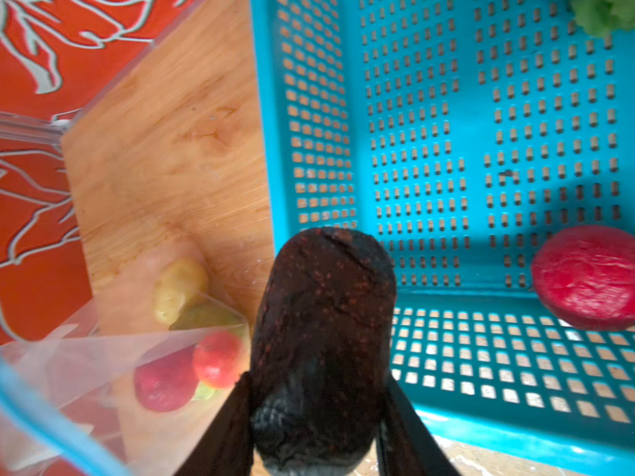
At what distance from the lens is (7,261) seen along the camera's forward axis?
49.6 centimetres

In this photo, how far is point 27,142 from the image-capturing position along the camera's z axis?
54.4 cm

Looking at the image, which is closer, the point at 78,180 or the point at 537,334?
the point at 537,334

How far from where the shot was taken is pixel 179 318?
1.111ft

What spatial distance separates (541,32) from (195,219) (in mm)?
407

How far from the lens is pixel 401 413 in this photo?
73 millimetres

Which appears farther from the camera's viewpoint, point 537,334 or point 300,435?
point 537,334

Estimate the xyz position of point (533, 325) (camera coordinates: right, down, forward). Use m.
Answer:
(0.155, 0.058, 0.196)

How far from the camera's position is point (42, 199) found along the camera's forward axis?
0.552 m

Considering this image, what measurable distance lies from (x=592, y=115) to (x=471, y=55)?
93 mm

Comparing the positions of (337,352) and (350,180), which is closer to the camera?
(337,352)

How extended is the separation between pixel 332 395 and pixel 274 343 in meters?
0.020

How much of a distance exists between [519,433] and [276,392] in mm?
138

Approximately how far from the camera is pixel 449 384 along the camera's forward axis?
169 millimetres

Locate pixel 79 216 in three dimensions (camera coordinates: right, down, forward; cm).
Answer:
(-48.9, -4.3, 54.6)

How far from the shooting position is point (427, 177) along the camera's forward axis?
237 millimetres

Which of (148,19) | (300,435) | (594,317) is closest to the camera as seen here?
(300,435)

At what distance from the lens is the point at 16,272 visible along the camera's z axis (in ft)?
1.653

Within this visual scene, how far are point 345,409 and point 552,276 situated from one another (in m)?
0.169

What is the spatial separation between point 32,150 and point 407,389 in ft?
2.611

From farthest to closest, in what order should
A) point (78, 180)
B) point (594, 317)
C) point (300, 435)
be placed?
point (78, 180) → point (594, 317) → point (300, 435)

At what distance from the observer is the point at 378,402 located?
0.077 metres

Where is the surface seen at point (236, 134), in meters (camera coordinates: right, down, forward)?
(-0.102, -0.123, 0.335)
